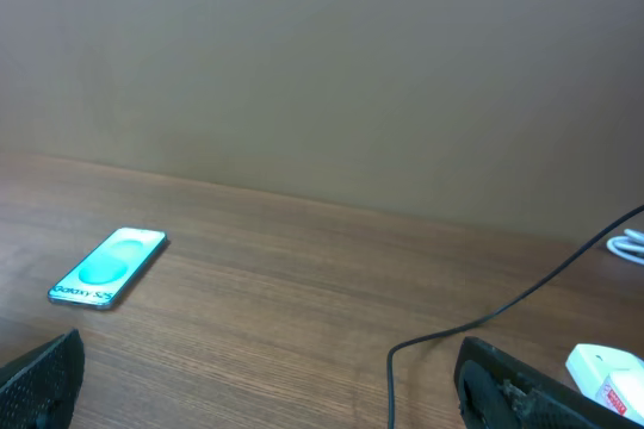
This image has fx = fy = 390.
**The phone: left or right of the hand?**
From the hand's current position, the phone is to the left.

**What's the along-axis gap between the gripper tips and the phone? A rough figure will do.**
Ignoring sideways offset, the phone is ahead of the fingertips along the gripper's axis by 25 centimeters.

